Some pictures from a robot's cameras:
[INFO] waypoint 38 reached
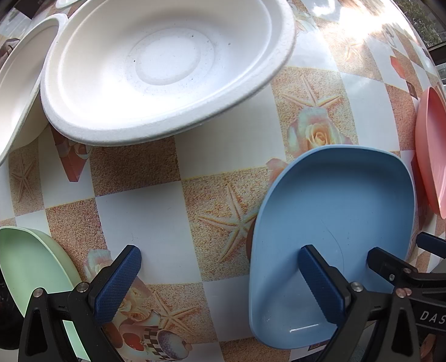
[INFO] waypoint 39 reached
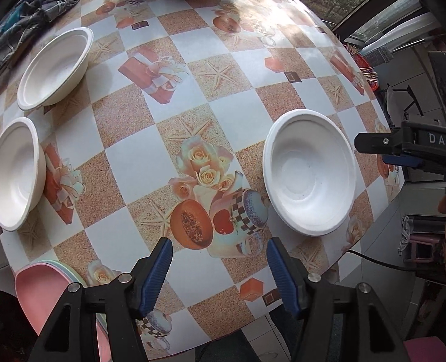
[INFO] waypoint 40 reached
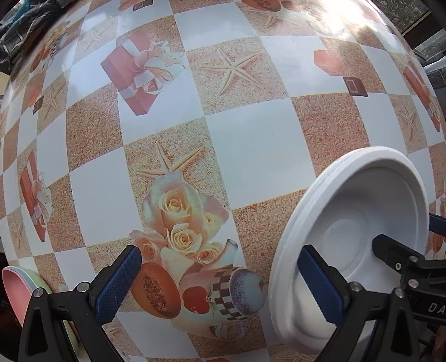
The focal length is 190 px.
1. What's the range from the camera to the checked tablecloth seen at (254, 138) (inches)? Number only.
5
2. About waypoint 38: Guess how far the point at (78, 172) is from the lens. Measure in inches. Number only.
4
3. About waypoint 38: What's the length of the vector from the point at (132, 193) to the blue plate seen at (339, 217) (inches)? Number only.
5
